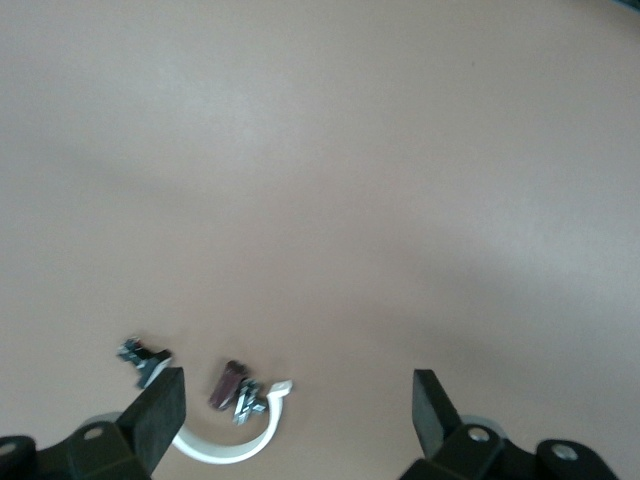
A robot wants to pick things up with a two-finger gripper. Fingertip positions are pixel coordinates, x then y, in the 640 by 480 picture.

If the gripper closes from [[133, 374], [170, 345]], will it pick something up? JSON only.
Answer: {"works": true}

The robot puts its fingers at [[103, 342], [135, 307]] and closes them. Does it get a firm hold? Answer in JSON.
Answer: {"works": false, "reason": "misses"}

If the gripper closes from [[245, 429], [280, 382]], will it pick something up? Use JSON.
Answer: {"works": false, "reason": "slips"}

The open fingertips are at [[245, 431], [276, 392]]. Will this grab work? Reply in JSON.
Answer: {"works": false, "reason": "slips"}

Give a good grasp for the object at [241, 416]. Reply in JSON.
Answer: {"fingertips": [[223, 414], [259, 368]]}

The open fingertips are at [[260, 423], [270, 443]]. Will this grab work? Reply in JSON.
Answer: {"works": true}

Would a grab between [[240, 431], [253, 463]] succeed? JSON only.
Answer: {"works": true}

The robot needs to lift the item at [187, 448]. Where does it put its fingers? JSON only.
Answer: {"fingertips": [[250, 432], [263, 450]]}

